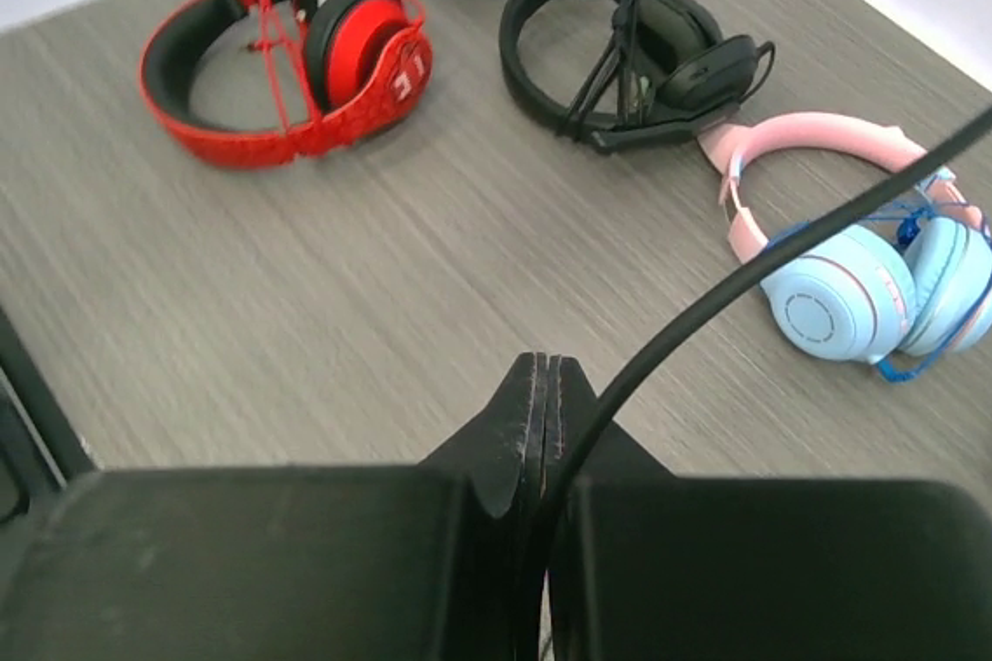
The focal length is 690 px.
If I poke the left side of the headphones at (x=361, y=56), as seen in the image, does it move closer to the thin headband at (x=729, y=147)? Yes.
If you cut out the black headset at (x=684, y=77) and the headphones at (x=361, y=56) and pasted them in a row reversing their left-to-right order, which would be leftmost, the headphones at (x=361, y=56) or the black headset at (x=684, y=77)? The black headset.
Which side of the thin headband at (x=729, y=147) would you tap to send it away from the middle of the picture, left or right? Left.
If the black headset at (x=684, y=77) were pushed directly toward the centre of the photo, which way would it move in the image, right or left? Left.
